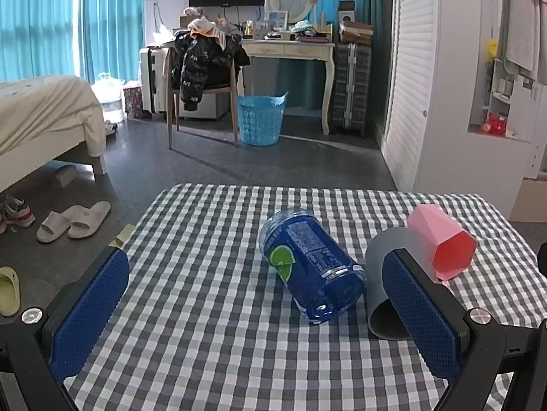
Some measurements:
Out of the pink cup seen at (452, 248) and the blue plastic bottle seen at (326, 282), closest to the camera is the blue plastic bottle.
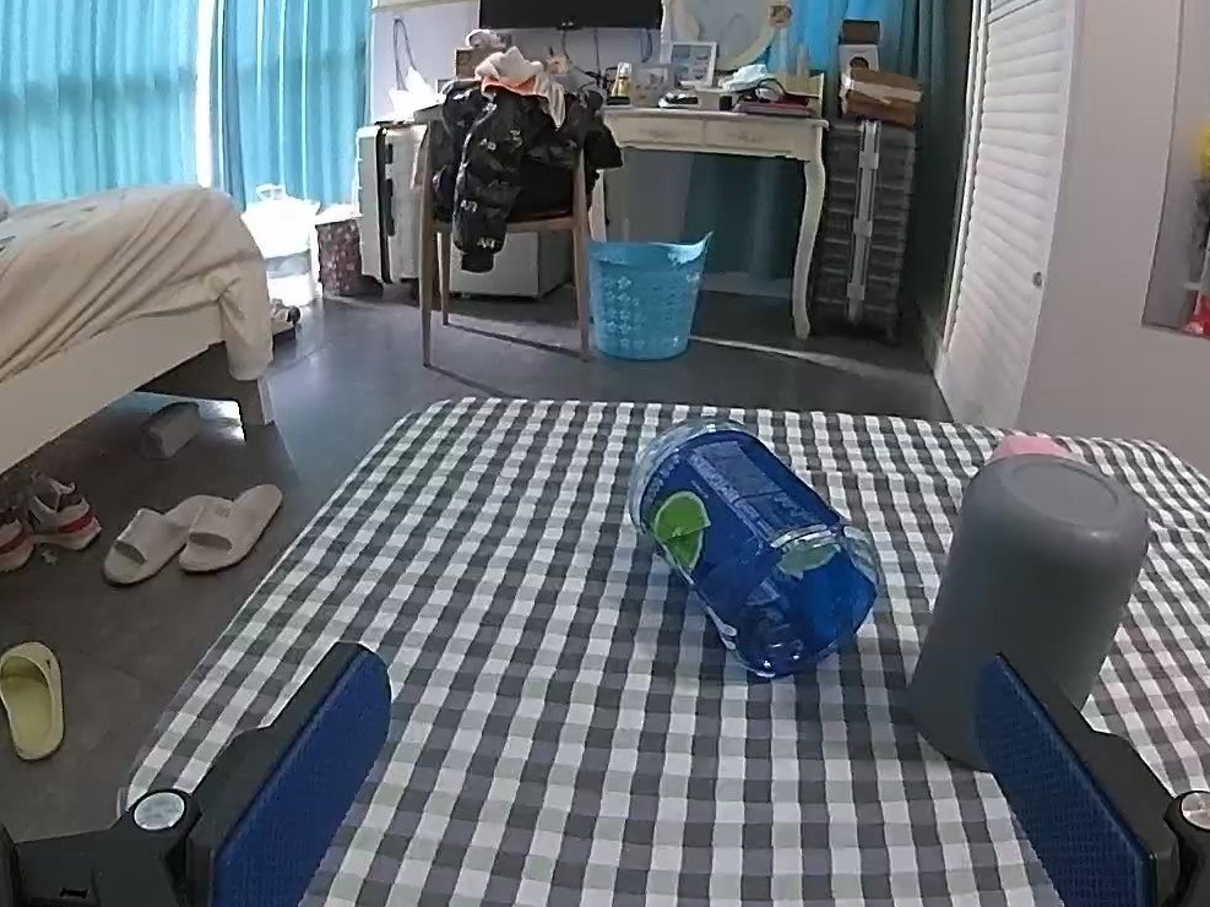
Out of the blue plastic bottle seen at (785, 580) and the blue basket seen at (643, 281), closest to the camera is the blue plastic bottle.
